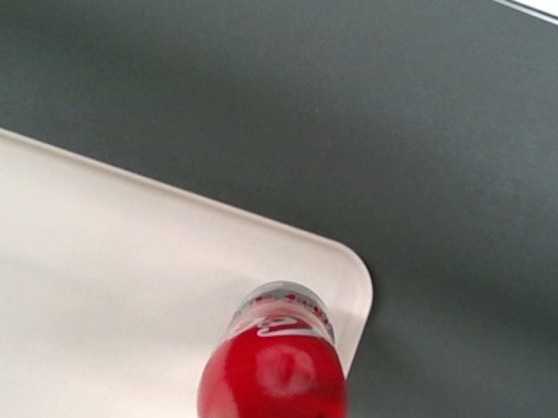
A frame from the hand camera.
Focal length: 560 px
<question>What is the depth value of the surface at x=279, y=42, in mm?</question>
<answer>I'd estimate 369 mm.</answer>
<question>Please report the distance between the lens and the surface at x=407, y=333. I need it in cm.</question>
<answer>It's roughly 36 cm from the lens.</answer>
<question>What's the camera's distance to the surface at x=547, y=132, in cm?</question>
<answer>It's roughly 36 cm from the lens.</answer>
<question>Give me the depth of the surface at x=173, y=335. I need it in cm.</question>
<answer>Looks like 36 cm.</answer>
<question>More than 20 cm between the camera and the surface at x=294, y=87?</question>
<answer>Yes</answer>
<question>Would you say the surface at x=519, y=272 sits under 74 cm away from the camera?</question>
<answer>Yes</answer>
